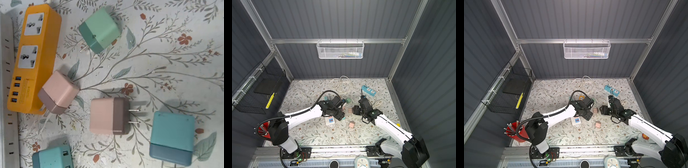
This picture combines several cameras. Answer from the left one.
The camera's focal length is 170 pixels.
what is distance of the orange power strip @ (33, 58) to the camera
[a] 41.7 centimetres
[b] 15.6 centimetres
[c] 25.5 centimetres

c

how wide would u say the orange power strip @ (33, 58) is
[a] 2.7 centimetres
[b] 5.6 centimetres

b

